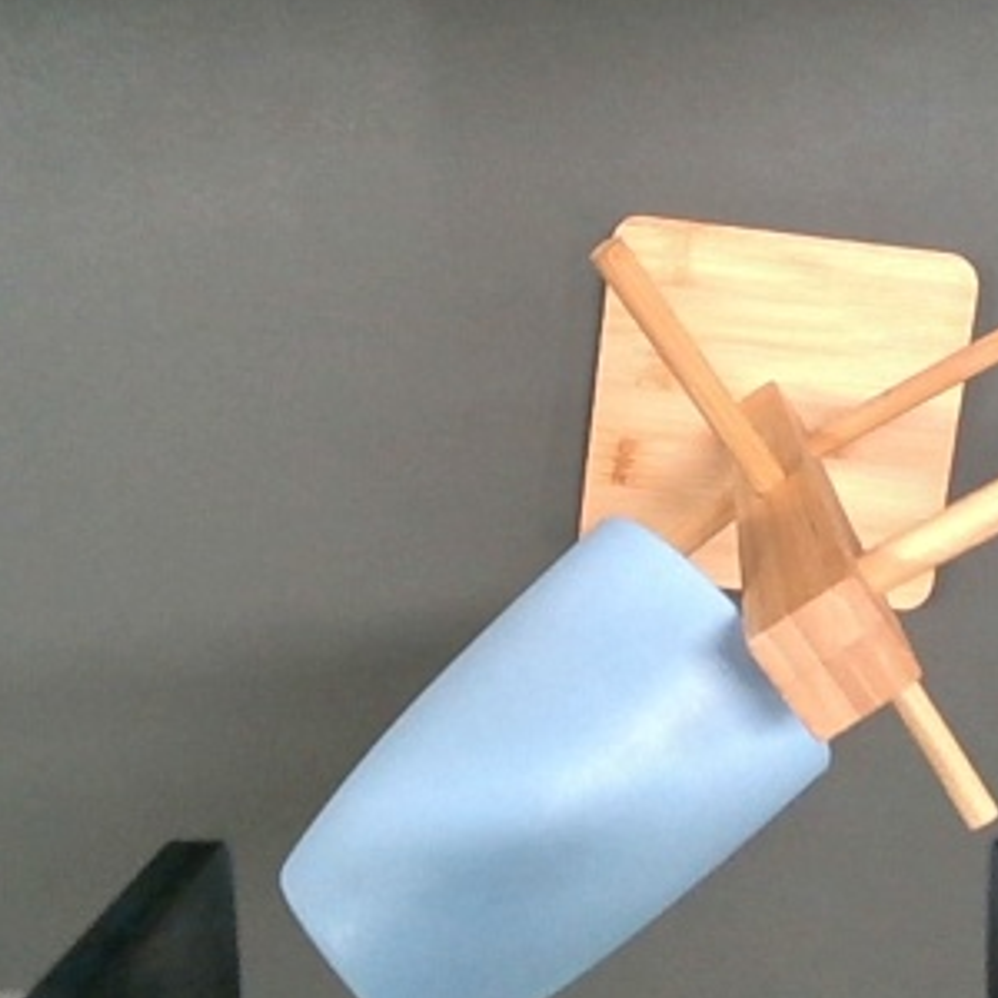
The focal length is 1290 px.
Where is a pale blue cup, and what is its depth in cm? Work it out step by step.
Location: (607, 743)
Edge pixels: (342, 976), (740, 622)
Span in the image = √((740 - 342)² + (976 - 622)²) = 533 px
Actual span ≈ 11.2 cm
Depth = focal length × actual span / span in the image = 1290 × 11.2 / 533 = 27.1 cm
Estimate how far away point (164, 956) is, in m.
0.131
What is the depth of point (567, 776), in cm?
26.7
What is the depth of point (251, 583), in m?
0.599
